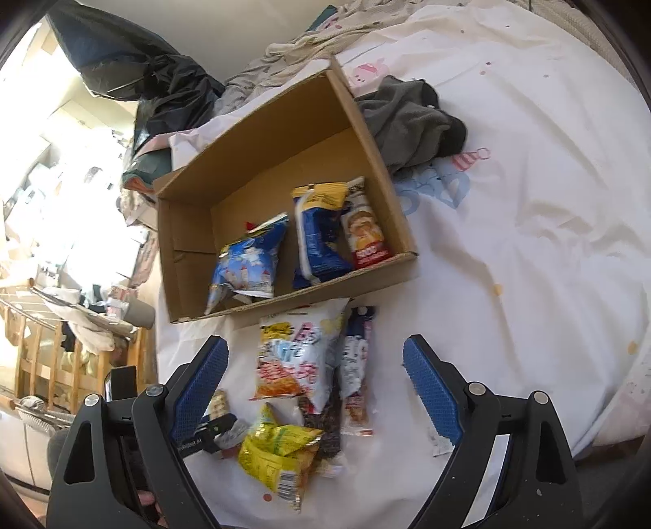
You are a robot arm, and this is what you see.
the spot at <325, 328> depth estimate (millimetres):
200
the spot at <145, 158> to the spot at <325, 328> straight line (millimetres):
650
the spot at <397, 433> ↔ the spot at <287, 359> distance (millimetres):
114
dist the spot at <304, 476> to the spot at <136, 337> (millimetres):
1614
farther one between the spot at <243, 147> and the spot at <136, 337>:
spot at <136, 337>
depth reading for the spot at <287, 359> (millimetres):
192
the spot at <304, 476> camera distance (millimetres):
163
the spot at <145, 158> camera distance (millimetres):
506
